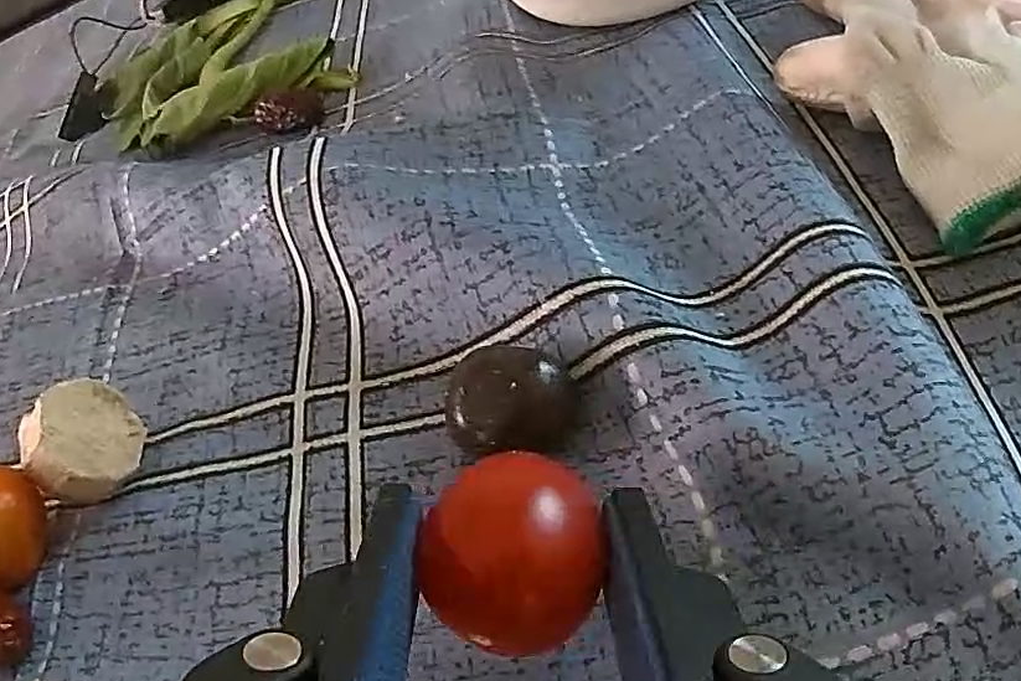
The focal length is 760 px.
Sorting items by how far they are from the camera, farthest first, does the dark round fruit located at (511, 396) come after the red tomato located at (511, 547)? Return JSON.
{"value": "no"}
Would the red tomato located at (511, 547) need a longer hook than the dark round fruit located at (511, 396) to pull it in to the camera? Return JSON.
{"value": "no"}
